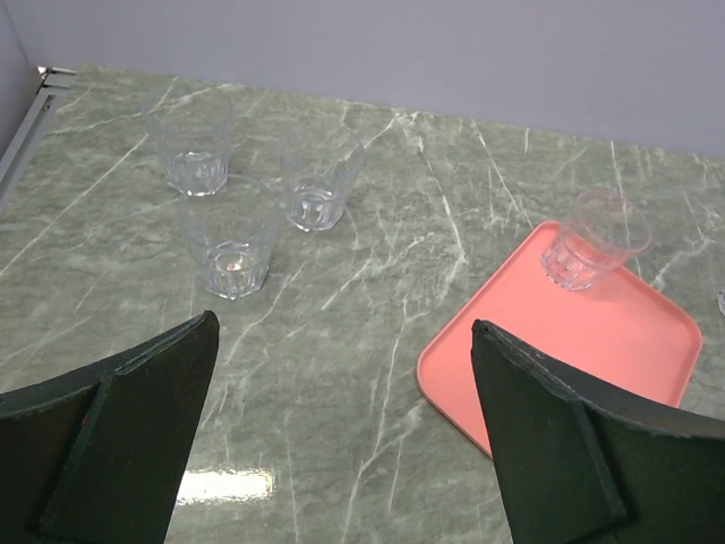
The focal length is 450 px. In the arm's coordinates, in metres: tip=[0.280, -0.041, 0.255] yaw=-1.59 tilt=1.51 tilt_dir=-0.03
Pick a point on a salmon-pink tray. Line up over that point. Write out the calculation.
Salmon-pink tray: at (617, 331)
Where the gripper would land: (288, 477)
Offset right in the picture ≈ 0.344 m
Offset up in the picture ≈ 0.165 m
Picture right, in the arm's axes = (cos(yaw), sin(yaw)) = (cos(-1.59), sin(-1.59)) = (-0.019, -1.000)
Picture up, in the arm's axes = (-sin(yaw), cos(yaw)) = (1.000, -0.019)
Move = offset right * picture right + offset up * picture up = 0.344 * (-0.019, -1.000) + 0.165 * (1.000, -0.019) = (0.158, -0.347) m
New position = tip + move = (0.280, -0.041) + (0.158, -0.347) = (0.438, -0.388) m
Length of the move = sqrt(0.158^2 + (-0.347)^2) = 0.381 m
Lined up already (within 0.02 m)? 0.381 >= 0.02, so no
